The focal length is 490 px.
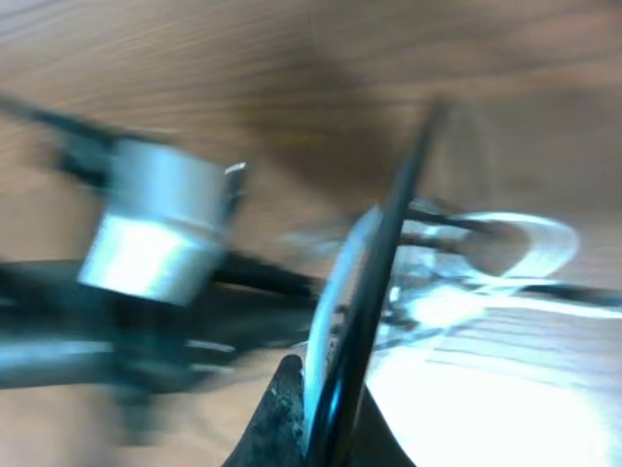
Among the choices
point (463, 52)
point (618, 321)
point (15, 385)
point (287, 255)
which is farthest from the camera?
point (287, 255)

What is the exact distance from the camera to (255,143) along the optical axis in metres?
0.391

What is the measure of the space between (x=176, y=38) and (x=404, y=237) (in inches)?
11.11

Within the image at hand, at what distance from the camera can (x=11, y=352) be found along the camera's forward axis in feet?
0.627

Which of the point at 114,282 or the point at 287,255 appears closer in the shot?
the point at 114,282

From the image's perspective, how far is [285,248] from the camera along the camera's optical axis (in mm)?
377

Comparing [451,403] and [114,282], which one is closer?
[114,282]

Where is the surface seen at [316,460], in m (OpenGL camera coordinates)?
(0.001, -0.029, -0.063)

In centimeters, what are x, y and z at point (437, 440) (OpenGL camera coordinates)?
(8.2, -13.5, -31.6)

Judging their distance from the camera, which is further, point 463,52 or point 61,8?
point 61,8

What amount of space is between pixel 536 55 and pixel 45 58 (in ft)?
1.712

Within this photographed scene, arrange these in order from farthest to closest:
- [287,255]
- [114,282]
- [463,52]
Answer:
[287,255] > [463,52] > [114,282]

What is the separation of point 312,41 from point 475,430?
0.293 m

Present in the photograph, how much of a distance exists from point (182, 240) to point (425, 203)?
0.195 metres

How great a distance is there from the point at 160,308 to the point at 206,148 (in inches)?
9.68

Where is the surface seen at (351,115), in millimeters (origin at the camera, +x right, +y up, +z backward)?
(29, 85, -347)

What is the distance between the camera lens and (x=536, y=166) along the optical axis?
0.934ft

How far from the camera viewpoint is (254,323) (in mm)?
219

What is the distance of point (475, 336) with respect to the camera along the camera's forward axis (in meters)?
0.304

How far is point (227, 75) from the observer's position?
0.407 meters

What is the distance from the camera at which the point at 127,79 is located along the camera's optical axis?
47.3 centimetres

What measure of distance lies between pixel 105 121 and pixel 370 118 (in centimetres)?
29.7

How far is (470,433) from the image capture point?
0.306m
